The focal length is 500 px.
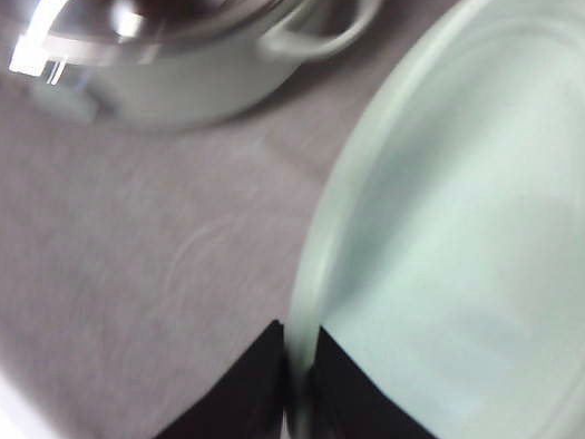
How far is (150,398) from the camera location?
35.0cm

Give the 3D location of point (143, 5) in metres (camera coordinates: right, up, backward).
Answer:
(-0.100, 0.144, -0.338)

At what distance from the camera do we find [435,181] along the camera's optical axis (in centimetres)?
14.1

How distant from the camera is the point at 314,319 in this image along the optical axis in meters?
0.104

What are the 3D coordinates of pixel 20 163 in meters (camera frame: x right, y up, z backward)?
(-0.193, 0.040, -0.360)

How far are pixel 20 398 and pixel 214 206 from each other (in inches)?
7.26

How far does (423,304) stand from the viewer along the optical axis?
0.152 meters

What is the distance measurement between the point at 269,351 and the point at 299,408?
0.014 meters

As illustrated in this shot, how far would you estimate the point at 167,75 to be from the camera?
0.858 ft

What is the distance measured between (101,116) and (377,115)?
0.786 ft

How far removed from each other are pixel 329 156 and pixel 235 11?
0.149 metres

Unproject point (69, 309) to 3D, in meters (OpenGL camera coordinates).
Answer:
(-0.155, -0.062, -0.352)

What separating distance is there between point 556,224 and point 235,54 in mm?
174

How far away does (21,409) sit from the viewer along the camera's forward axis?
0.345m

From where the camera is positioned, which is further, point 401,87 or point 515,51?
point 515,51

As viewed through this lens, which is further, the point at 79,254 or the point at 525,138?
the point at 79,254

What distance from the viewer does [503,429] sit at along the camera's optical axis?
0.174 m

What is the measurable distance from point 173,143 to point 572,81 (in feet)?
0.899

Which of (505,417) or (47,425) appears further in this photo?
(47,425)

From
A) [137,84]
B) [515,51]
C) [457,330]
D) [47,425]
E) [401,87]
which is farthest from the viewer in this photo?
[47,425]

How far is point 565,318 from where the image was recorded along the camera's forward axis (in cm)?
18.1

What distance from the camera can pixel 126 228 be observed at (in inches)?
14.09

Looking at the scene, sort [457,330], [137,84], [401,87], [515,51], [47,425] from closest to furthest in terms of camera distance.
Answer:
1. [401,87]
2. [515,51]
3. [457,330]
4. [137,84]
5. [47,425]
